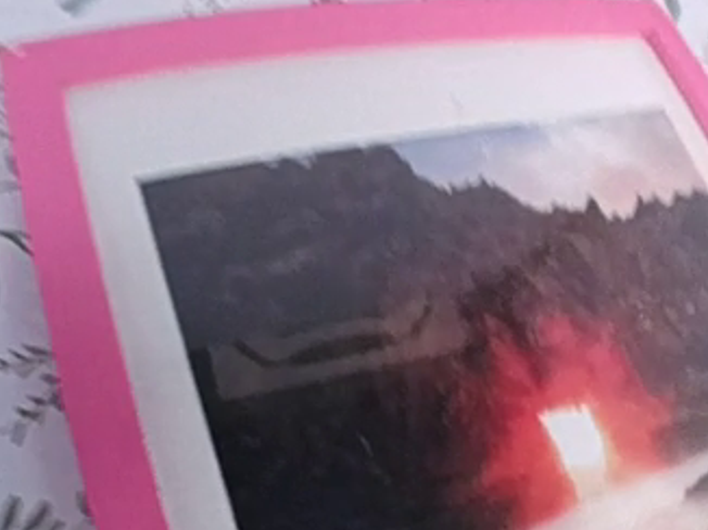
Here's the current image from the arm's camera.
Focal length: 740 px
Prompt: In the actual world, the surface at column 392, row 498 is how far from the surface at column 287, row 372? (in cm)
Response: approximately 5.1 centimetres

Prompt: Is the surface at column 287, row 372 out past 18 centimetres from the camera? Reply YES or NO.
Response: YES

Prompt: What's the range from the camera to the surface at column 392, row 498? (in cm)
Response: approximately 22.1 centimetres

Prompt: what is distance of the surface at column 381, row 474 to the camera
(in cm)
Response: approximately 22.3 centimetres

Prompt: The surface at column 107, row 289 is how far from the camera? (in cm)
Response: approximately 22.7 centimetres

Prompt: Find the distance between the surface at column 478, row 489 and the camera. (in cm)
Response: approximately 23.0 centimetres

